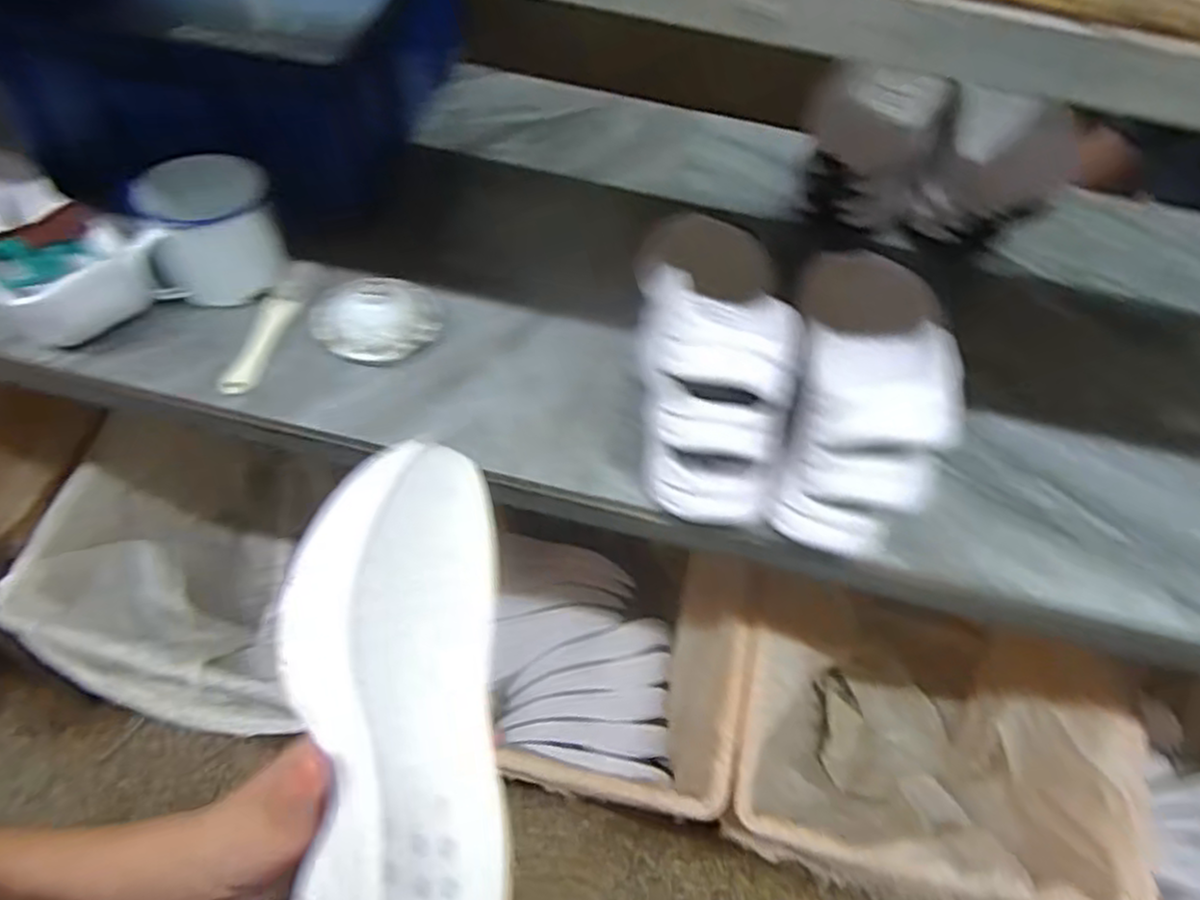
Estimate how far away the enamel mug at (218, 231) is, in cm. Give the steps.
Edges: (135, 216), (274, 216)
True size ≈ 12.6 cm
Size in pixels = 274 - 135 = 139 px
Focal length ≈ 760 px
Distance = focal length × true size / size in pixels = 760 × 12.6 / 139 = 68.9 cm
